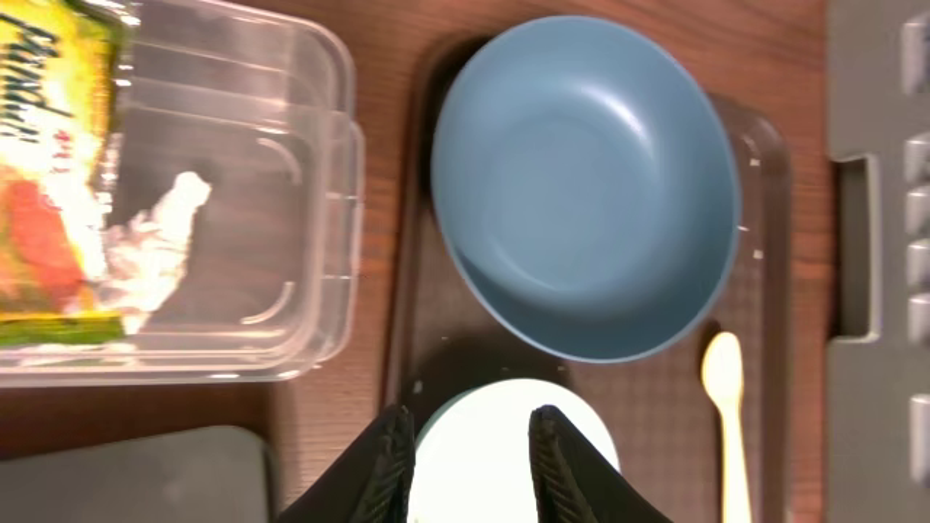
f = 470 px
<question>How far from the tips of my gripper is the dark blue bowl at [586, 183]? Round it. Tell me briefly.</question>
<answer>Around 26 centimeters to the dark blue bowl at [586, 183].</answer>
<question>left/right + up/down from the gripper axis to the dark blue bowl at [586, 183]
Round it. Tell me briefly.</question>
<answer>The gripper should go 8 centimeters right and 2 centimeters down.</answer>
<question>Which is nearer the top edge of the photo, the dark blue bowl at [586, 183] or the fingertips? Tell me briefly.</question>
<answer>The dark blue bowl at [586, 183] is closer to the top edge than the fingertips.</answer>
